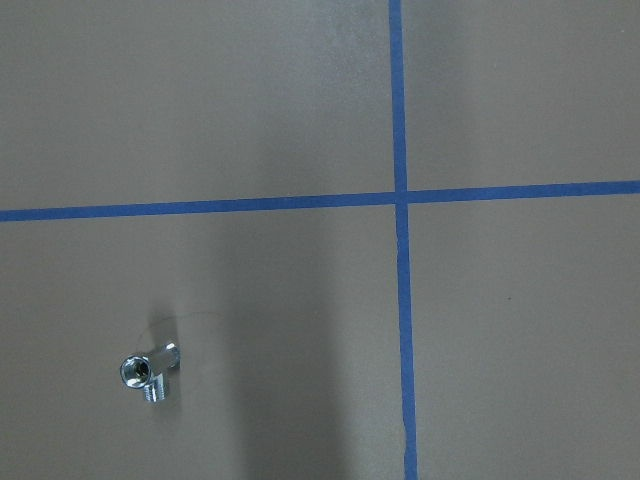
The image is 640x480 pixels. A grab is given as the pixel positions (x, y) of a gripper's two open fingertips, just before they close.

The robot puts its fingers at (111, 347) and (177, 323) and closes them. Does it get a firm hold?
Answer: No

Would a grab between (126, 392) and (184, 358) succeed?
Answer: Yes

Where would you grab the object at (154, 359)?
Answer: [[115, 347], [189, 396]]

